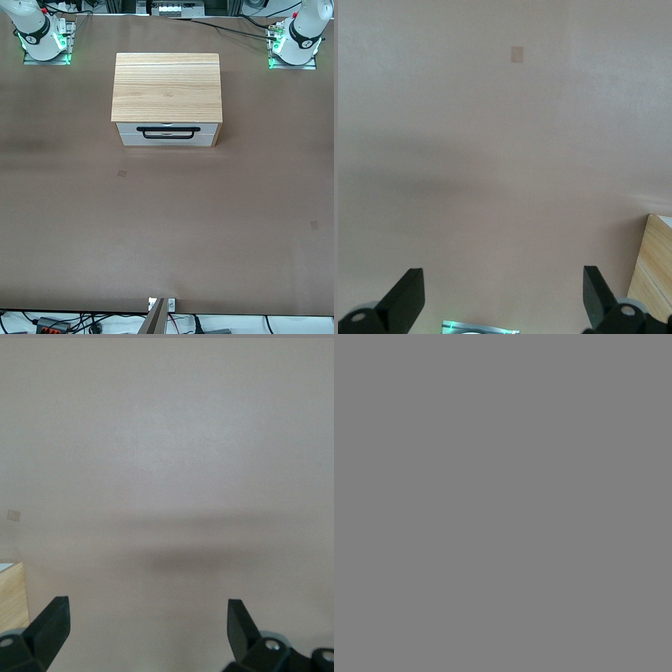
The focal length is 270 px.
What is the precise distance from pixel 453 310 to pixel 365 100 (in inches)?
20.88

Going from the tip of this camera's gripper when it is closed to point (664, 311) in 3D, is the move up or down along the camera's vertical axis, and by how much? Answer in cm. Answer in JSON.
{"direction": "down", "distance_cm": 20.0}

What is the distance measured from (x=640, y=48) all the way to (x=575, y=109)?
16.7 centimetres

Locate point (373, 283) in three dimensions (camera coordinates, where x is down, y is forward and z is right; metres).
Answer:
(0.285, 0.672, -0.320)

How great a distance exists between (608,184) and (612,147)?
81mm

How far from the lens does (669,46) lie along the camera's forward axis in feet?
1.638

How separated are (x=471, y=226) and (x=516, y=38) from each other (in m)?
0.406

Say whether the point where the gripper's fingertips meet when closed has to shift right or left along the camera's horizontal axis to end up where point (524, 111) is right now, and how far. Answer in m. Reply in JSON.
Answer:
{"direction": "right", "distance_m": 0.041}

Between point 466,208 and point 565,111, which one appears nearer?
point 565,111

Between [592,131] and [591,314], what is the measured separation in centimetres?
46.4

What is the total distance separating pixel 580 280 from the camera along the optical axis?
0.630 metres

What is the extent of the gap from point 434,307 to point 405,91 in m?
0.518

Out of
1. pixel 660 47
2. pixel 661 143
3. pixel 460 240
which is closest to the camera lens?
pixel 660 47

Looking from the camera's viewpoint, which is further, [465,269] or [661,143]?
[465,269]

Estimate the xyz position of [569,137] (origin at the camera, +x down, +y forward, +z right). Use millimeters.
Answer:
(-61, 554, 134)

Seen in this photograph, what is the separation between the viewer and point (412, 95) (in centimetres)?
56.0

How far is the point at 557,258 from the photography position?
0.620 metres

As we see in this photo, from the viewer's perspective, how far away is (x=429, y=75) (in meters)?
0.548

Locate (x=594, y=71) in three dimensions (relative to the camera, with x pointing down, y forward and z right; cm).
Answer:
(-18.8, 52.1, 17.8)

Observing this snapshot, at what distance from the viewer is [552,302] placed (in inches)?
25.57

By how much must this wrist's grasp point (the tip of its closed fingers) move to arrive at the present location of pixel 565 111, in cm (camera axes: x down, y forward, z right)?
(-17.8, 37.9, 12.4)

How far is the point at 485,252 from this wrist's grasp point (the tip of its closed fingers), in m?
0.487

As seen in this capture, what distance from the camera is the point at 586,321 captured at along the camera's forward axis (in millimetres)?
655

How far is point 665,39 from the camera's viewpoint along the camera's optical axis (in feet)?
1.632

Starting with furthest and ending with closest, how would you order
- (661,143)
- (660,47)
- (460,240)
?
(460,240), (661,143), (660,47)

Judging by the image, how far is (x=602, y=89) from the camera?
0.528m

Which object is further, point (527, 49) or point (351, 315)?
point (527, 49)
